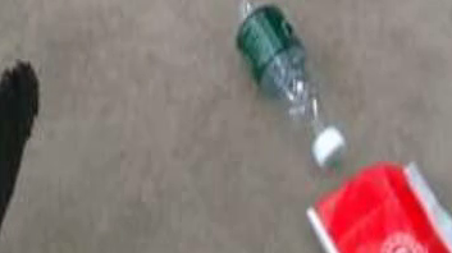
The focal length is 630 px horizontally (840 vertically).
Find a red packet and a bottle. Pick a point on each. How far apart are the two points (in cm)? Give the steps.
Red packet: at (398, 251), depth ≈ 56.2 cm
Bottle: at (266, 40), depth ≈ 66.4 cm
Difference in the image plane ≈ 18.8 cm
Depth difference = 66.4 - 56.2 = 10.2 cm
Distance = √(difference in the image plane² + depth difference²) = √(18.8² + 10.2²) = 21.4 cm
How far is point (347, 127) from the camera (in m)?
0.69
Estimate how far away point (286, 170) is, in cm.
64.7
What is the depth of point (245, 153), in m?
0.65
